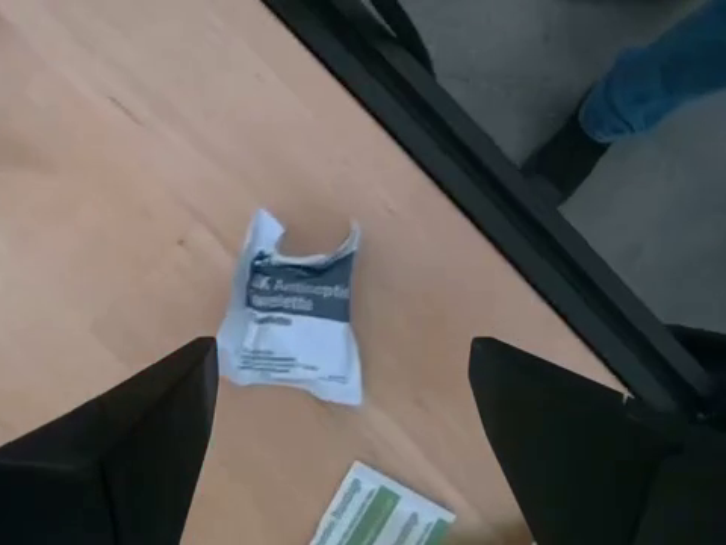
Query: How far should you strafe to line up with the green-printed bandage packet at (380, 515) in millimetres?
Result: right 13 millimetres
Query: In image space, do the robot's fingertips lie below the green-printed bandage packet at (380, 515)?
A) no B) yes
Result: A
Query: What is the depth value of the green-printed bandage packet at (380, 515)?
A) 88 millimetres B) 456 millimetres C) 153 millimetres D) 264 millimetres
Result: C
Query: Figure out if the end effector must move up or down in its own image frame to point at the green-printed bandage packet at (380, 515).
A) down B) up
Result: A
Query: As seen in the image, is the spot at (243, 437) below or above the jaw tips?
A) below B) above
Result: A
